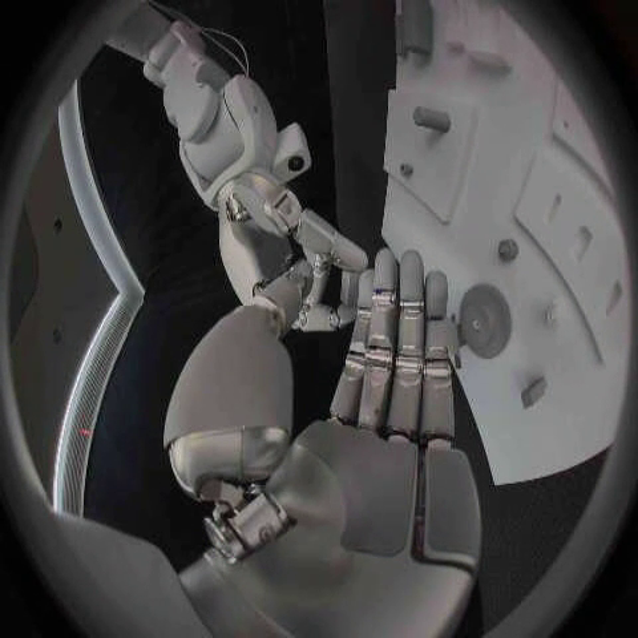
From this vantage point, how far off is the gear at pixel [483, 318]? About 125mm
From this vantage point, how far off is the spot at pixel [367, 204]? About 375mm
Who's closer to the camera, the spot at pixel [477, 302] or the spot at pixel [383, 213]? The spot at pixel [477, 302]
Okay, how far behind the spot at pixel [464, 230] does the spot at pixel [350, 192] sit? About 323mm
Along the viewing direction, how far away is the spot at pixel [408, 208]? About 226mm
How much distance separates the camera from the spot at pixel [435, 257]? About 198mm
